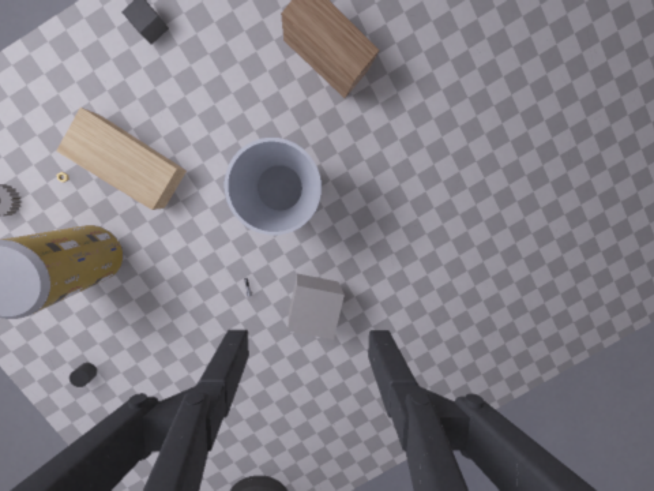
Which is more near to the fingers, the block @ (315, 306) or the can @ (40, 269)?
block
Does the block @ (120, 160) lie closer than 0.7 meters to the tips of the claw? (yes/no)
Yes
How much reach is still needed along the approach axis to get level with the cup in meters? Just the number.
0.255
